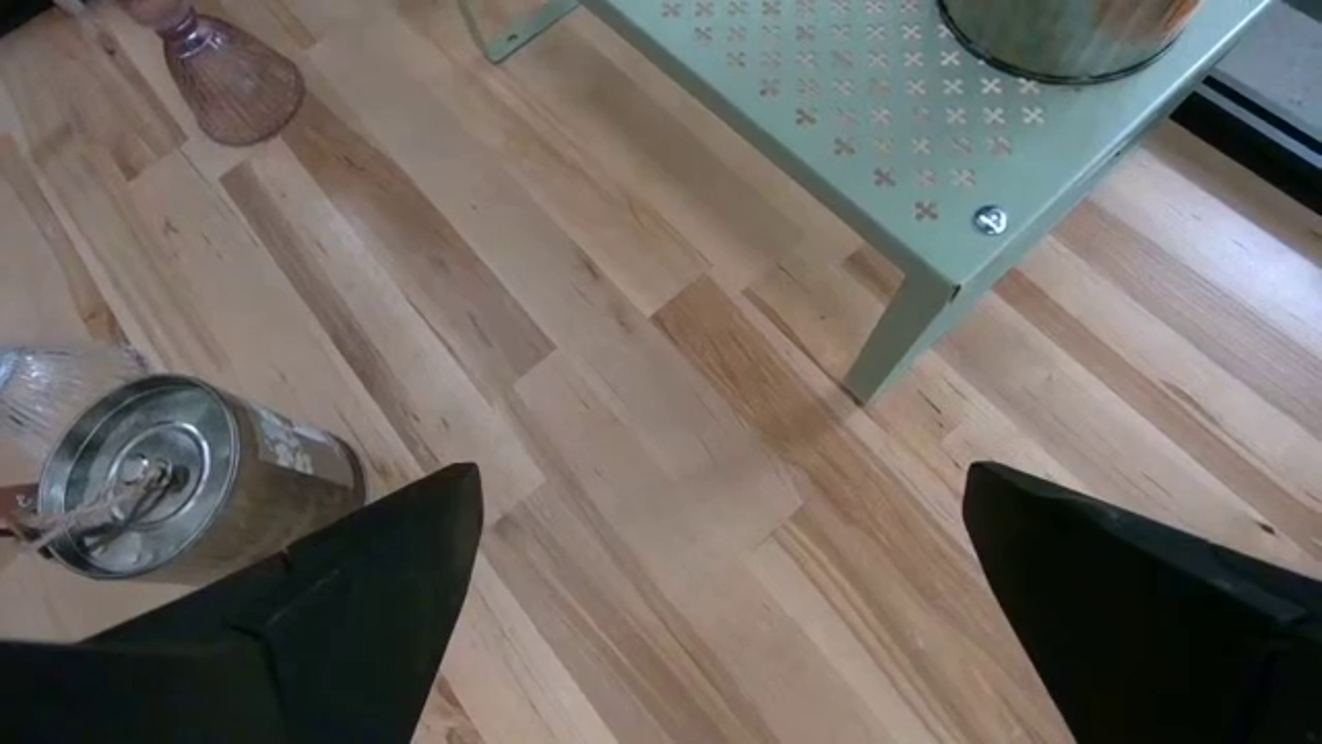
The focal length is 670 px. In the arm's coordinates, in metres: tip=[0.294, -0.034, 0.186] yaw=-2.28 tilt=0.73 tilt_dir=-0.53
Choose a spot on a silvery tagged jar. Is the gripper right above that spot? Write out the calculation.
Silvery tagged jar: at (244, 478)
Going straight down, the gripper lands at: (769, 574)
Offset right in the image ≈ -0.187 m
Offset up in the image ≈ 0.028 m
Image right, in the arm's axes = (cos(yaw), sin(yaw)) = (cos(-2.28), sin(-2.28)) = (-0.651, -0.759)
Image up, in the arm's axes = (-sin(yaw), cos(yaw)) = (0.759, -0.651)
Move = offset right × image right + offset up × image up = -0.187 × (-0.651, -0.759) + 0.028 × (0.759, -0.651) = (0.143, 0.124) m
Target = tip + move = (0.294, -0.034) + (0.143, 0.124) = (0.437, 0.090) m
Length of the move = √(0.143² + 0.124²) = 0.189 m
Lined up (within 0.02 m)? 0.189 ≥ 0.02, so no
